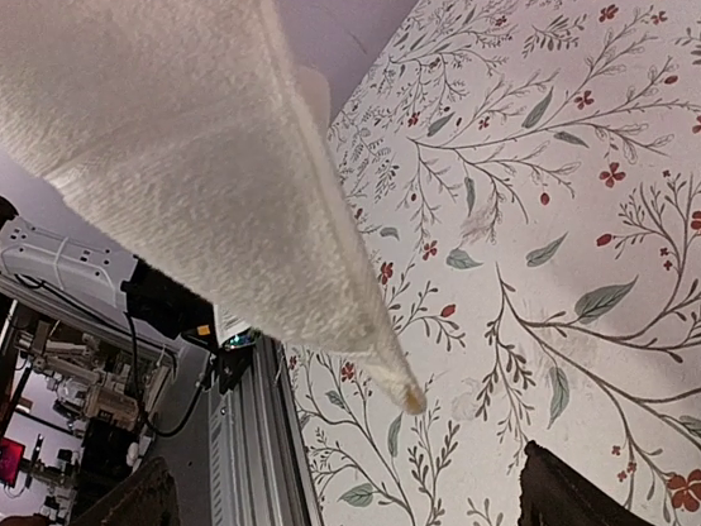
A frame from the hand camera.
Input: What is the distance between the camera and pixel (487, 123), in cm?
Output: roughly 29.0 cm
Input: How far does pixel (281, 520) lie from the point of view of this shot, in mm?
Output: roughly 286 mm
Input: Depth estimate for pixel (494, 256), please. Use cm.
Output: roughly 23.3 cm
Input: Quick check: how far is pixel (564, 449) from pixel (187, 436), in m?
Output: roughly 0.536 m
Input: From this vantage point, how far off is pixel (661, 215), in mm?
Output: roughly 153 mm
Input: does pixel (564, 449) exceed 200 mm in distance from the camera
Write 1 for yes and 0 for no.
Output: 0
